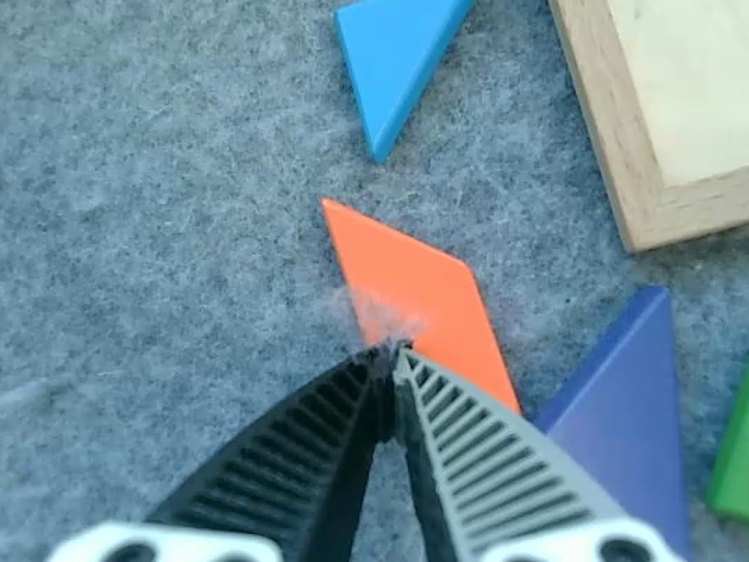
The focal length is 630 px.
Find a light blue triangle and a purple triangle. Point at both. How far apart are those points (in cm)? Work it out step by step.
Light blue triangle: pixel (396, 35), depth ≈ 13.4 cm
Purple triangle: pixel (612, 414), depth ≈ 11.6 cm
Offset in the image plane ≈ 8.6 cm
Depth offset = 13.4 - 11.6 = 1.8 cm
Distance = √(offset in the image plane² + depth offset²) = √(8.6² + 1.8²) = 8.8 cm
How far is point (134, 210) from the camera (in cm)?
14.9
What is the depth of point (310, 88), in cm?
14.5
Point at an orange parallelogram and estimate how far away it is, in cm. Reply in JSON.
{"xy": [401, 277], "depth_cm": 12.8}
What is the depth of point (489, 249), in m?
0.136
